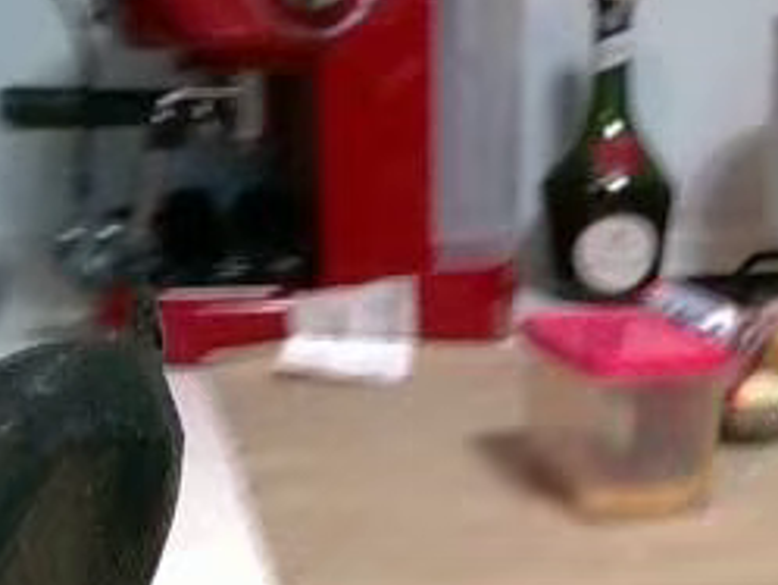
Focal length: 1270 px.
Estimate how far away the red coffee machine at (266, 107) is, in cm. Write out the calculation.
Physical span ≈ 32.2 cm
Edges: (1, 99), (516, 116)
Span in the image = √((516 - 1)² + (116 - 99)²) = 515 px
Depth = focal length · physical span / span in the image = 1270 · 32.2 / 515 = 79.4 cm
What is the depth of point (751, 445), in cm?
57.9
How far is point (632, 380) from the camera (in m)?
0.48
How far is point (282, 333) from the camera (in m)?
0.74
